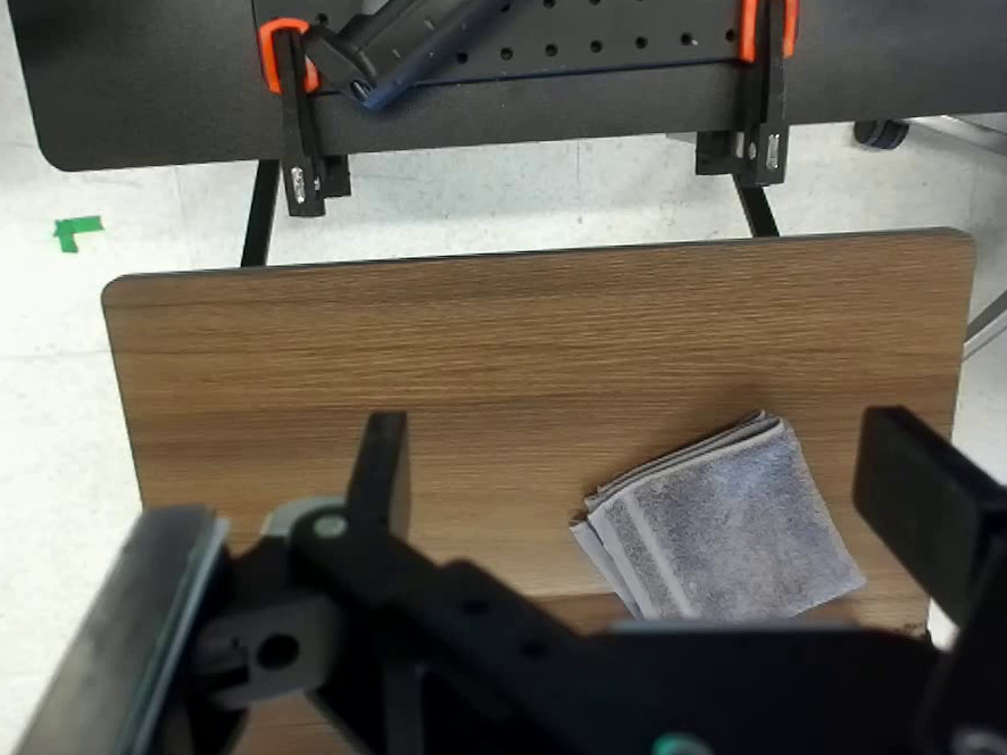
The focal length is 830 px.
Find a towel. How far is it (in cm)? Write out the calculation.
Location: (730, 529)
Edges: (613, 589), (821, 494)
Size in pixels = √((821 − 613)² + (589 − 494)²) = 229 px
Actual size ≈ 18.0 cm
Depth = focal length × actual size / size in pixels = 830 × 18.0 / 229 = 65.2 cm
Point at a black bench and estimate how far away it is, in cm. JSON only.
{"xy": [144, 63], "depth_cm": 50.0}
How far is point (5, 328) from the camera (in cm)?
134.7
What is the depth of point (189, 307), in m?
0.614
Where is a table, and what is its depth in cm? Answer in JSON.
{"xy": [474, 335], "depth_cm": 62.8}
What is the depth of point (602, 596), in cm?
70.1
